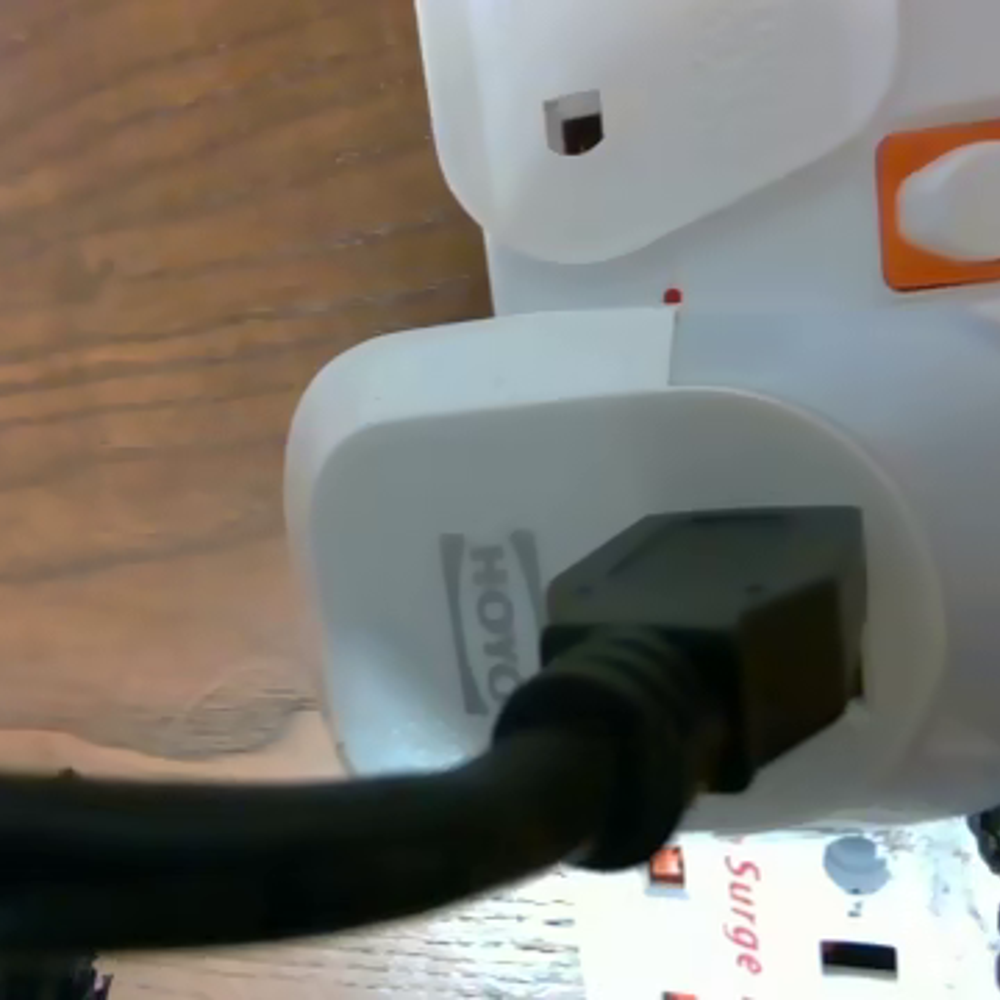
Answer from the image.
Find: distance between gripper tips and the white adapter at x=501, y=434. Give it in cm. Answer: approx 4.6 cm
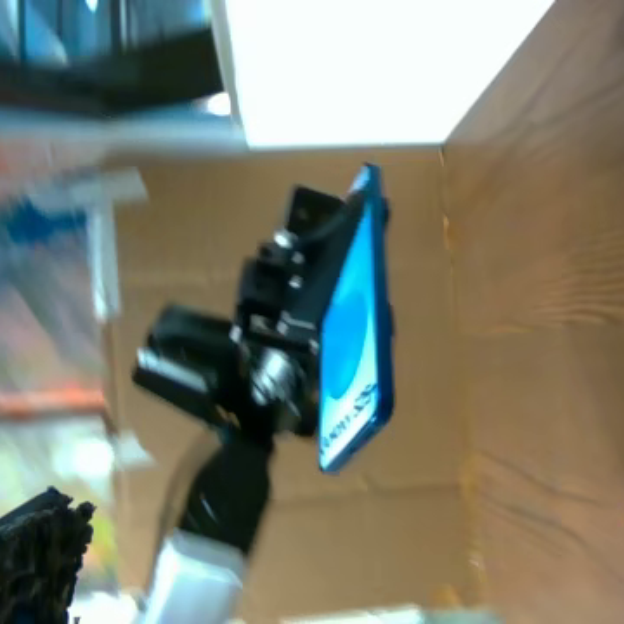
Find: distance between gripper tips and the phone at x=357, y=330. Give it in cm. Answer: approx 16.8 cm
